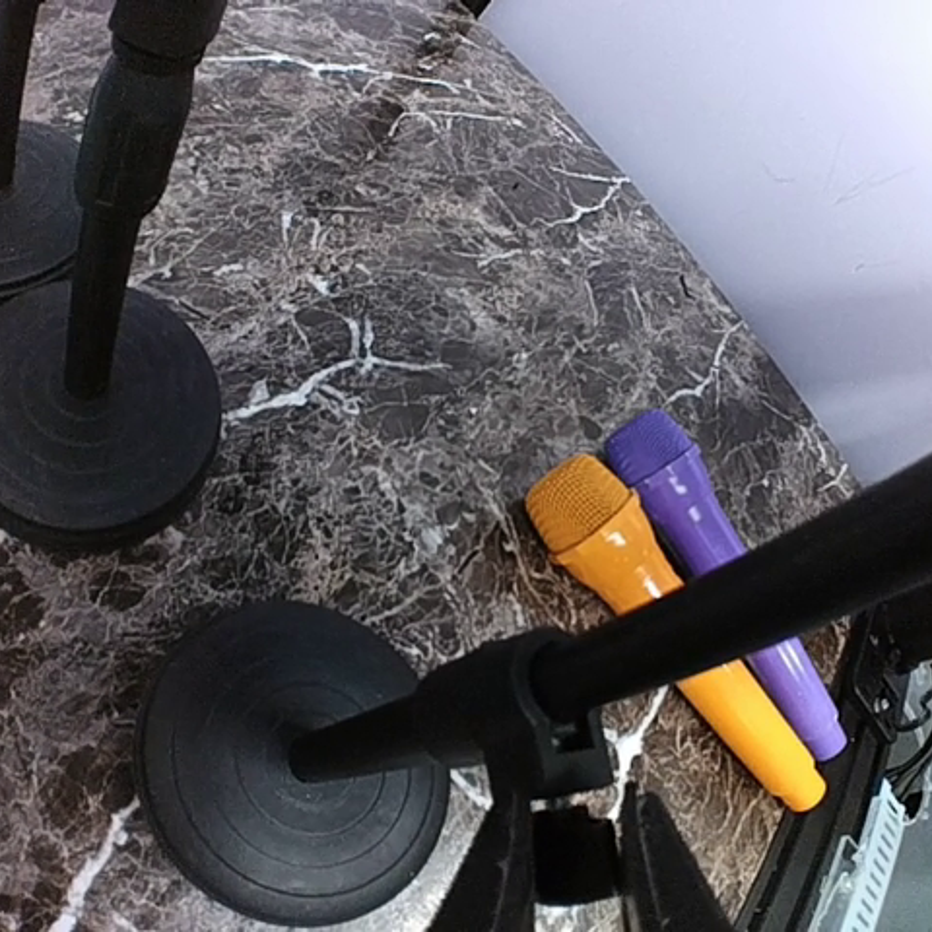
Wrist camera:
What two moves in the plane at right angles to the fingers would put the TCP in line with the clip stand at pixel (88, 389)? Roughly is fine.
left by 16 cm, up by 4 cm
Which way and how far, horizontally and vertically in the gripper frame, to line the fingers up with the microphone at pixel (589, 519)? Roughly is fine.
right by 1 cm, down by 5 cm
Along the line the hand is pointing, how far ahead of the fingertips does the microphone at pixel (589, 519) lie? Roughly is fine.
19 cm
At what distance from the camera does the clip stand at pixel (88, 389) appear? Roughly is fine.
18 cm
